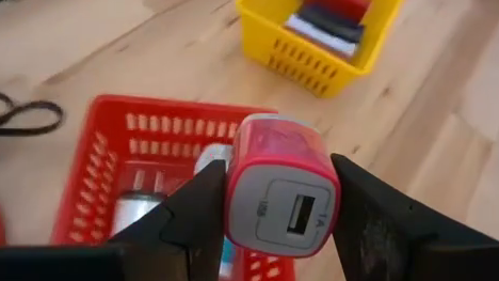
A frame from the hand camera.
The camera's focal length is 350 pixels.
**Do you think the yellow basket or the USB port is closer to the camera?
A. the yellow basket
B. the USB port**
B

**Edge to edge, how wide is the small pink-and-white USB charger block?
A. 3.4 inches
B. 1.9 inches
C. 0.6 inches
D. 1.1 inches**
D

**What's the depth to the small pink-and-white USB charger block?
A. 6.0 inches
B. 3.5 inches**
B

